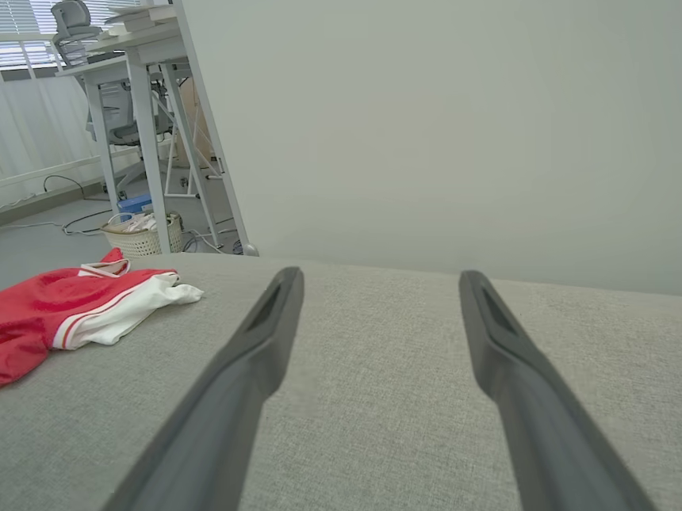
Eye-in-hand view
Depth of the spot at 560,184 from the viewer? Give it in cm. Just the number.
52.9
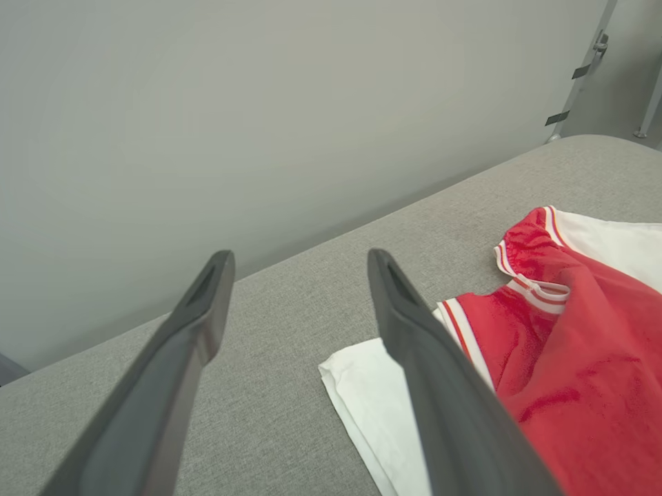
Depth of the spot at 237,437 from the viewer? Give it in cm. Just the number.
24.2
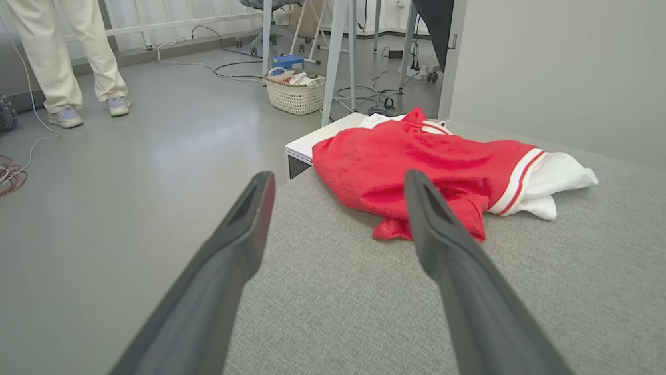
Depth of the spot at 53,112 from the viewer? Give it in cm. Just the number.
137.5
